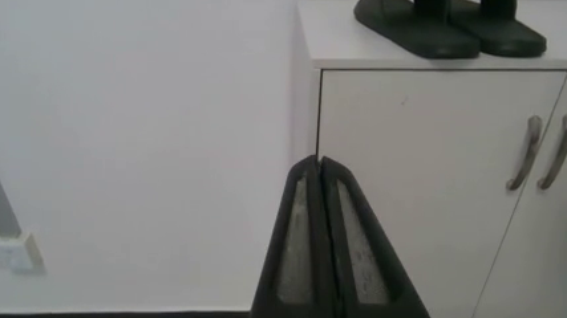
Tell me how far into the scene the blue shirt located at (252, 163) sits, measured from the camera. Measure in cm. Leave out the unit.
Not visible
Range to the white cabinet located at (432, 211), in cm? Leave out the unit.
42.5
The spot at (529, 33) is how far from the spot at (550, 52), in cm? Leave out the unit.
2.4
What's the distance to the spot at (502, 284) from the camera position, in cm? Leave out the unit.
48.9
